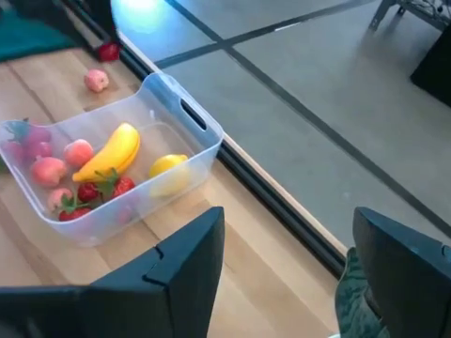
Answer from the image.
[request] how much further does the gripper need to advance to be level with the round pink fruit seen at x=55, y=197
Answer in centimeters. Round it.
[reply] 19 centimeters
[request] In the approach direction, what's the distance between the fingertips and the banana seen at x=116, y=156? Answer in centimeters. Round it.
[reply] 24 centimeters
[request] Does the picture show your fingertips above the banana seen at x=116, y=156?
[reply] no
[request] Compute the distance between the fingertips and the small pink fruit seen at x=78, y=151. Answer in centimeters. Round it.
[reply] 34 centimeters
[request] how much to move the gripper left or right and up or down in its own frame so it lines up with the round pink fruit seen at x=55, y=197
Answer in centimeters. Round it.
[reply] 24 centimeters to the left / 8 centimeters down
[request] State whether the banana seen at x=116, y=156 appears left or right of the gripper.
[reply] left
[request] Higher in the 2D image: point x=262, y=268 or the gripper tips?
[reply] the gripper tips
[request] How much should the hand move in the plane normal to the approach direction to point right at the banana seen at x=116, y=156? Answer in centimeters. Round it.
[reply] 19 centimeters to the left / 6 centimeters down
